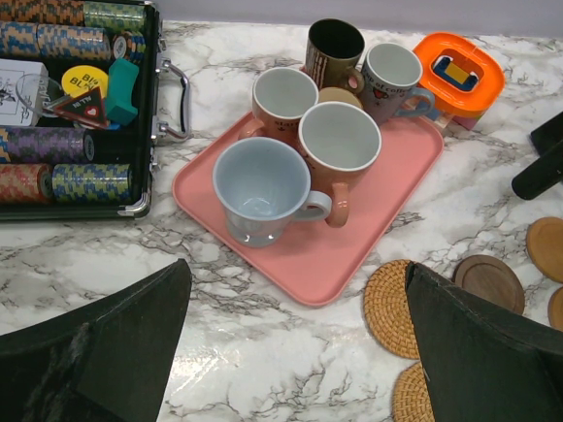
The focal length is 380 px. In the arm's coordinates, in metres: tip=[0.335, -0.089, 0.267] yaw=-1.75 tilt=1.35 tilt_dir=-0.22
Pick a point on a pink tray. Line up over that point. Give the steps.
Pink tray: at (315, 258)
Going straight down, the gripper lands at: (258, 359)
Error right in the picture ≈ 0.056 m
Error up in the picture ≈ 0.106 m
Picture right, in the arm's axes = (cos(yaw), sin(yaw)) = (cos(-1.75), sin(-1.75)) = (-0.178, -0.984)
Picture up, in the arm's axes = (-sin(yaw), cos(yaw)) = (0.984, -0.178)
Move = error right * picture right + error up * picture up = 0.056 * (-0.178, -0.984) + 0.106 * (0.984, -0.178) = (0.094, -0.074) m
Goal = tip + move = (0.335, -0.089) + (0.094, -0.074) = (0.429, -0.163) m
Length of the move = sqrt(0.094^2 + (-0.074)^2) = 0.120 m
Lined up before moving (within 0.02 m)? 0.120 >= 0.02, so no
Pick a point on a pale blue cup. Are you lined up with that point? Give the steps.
Pale blue cup: at (262, 178)
Going straight down, the gripper lands at: (258, 359)
Error right in the picture ≈ -0.010 m
Error up in the picture ≈ 0.166 m
Picture right, in the arm's axes = (cos(yaw), sin(yaw)) = (cos(-1.75), sin(-1.75)) = (-0.178, -0.984)
Picture up, in the arm's axes = (-sin(yaw), cos(yaw)) = (0.984, -0.178)
Move = error right * picture right + error up * picture up = -0.010 * (-0.178, -0.984) + 0.166 * (0.984, -0.178) = (0.165, -0.020) m
Goal = tip + move = (0.335, -0.089) + (0.165, -0.020) = (0.500, -0.109) m
Length of the move = sqrt(0.165^2 + (-0.020)^2) = 0.166 m
Lined up (within 0.02 m)? 0.166 >= 0.02, so no
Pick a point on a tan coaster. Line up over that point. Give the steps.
Tan coaster: at (386, 312)
Going straight down, the gripper lands at: (258, 359)
Error right in the picture ≈ 0.132 m
Error up in the picture ≈ 0.049 m
Picture right, in the arm's axes = (cos(yaw), sin(yaw)) = (cos(-1.75), sin(-1.75)) = (-0.178, -0.984)
Picture up, in the arm's axes = (-sin(yaw), cos(yaw)) = (0.984, -0.178)
Move = error right * picture right + error up * picture up = 0.132 * (-0.178, -0.984) + 0.049 * (0.984, -0.178) = (0.025, -0.139) m
Goal = tip + move = (0.335, -0.089) + (0.025, -0.139) = (0.360, -0.228) m
Length of the move = sqrt(0.025^2 + (-0.139)^2) = 0.141 m
Lined up before moving (within 0.02 m)? 0.141 >= 0.02, so no
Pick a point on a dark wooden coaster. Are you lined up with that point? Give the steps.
Dark wooden coaster: at (483, 275)
Going straight down, the gripper lands at: (258, 359)
Error right in the picture ≈ 0.255 m
Error up in the picture ≈ 0.096 m
Picture right, in the arm's axes = (cos(yaw), sin(yaw)) = (cos(-1.75), sin(-1.75)) = (-0.178, -0.984)
Picture up, in the arm's axes = (-sin(yaw), cos(yaw)) = (0.984, -0.178)
Move = error right * picture right + error up * picture up = 0.255 * (-0.178, -0.984) + 0.096 * (0.984, -0.178) = (0.049, -0.268) m
Goal = tip + move = (0.335, -0.089) + (0.049, -0.268) = (0.384, -0.357) m
Length of the move = sqrt(0.049^2 + (-0.268)^2) = 0.272 m
Lined up (within 0.02 m)? 0.272 >= 0.02, so no
